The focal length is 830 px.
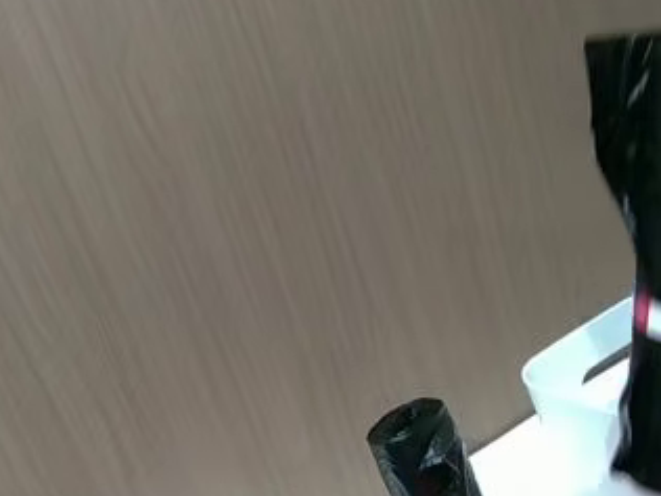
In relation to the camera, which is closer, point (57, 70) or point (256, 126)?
point (57, 70)

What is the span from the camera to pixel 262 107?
0.552 m

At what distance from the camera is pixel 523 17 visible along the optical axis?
64.3 cm

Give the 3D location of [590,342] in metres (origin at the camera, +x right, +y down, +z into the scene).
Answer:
(0.174, 0.063, 0.557)

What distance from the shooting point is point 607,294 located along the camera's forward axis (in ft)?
2.351

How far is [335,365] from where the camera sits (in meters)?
0.599

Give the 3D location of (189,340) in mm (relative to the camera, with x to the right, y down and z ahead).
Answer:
(-94, 61, 544)

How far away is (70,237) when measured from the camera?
1.646 ft

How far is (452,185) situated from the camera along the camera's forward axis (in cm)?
63.0

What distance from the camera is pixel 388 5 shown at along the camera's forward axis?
1.926 feet

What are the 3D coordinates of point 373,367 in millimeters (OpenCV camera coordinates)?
(32, 89, 614)

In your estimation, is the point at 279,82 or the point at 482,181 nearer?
the point at 279,82

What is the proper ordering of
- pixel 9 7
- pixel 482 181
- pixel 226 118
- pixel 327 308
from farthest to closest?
1. pixel 482 181
2. pixel 327 308
3. pixel 226 118
4. pixel 9 7

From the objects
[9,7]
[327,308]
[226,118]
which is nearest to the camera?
[9,7]

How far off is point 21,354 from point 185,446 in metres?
0.127

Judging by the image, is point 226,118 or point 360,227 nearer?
point 226,118

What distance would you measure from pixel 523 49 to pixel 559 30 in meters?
0.038

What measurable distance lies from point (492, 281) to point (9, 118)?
1.238 feet

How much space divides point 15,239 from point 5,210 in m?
0.018

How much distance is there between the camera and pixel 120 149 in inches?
20.12

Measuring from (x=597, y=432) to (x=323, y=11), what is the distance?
0.322 meters

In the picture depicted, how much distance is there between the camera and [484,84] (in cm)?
63.3

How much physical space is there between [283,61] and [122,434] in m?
0.268
